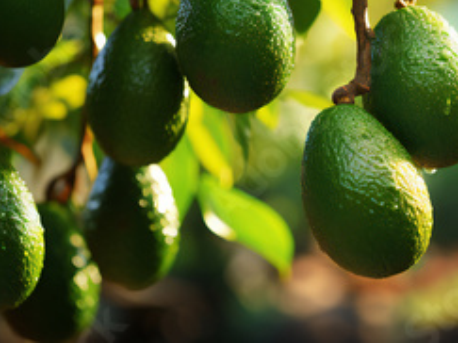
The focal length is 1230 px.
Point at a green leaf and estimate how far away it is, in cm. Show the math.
Position in the image: (245, 223)
Endpoints: (200, 187), (291, 257)
Apparent size = sqrt((291 - 200)**2 + (257 - 187)**2) = 115 px
Real size ~ 9.0 cm
Distance from the camera = focal length * real size / apparent size = 1230 * 9.0 / 115 = 96.3 cm
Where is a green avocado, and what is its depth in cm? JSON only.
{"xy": [236, 29], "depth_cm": 67.0}
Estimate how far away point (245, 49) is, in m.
0.67
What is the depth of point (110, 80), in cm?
73.4
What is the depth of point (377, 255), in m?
0.65
